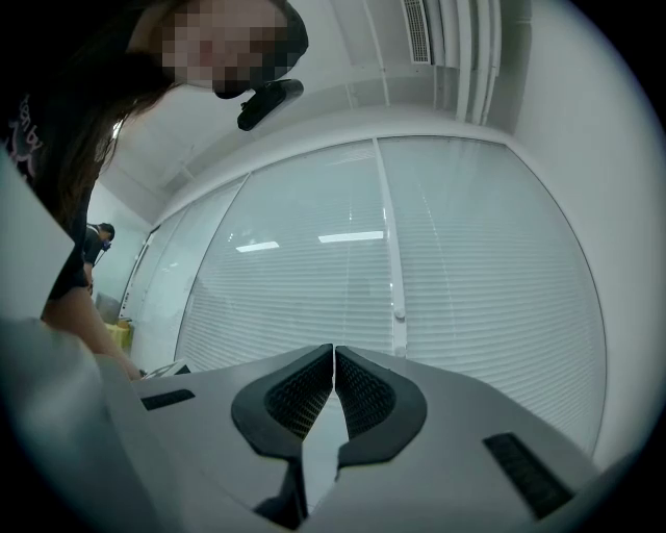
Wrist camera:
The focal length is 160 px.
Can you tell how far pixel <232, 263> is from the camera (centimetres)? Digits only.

69.3

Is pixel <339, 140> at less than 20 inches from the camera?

Nope.

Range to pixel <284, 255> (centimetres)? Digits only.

63.3

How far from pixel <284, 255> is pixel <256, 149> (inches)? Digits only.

62.7

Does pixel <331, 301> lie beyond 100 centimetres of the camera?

Nope.

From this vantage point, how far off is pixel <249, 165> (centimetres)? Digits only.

121.3

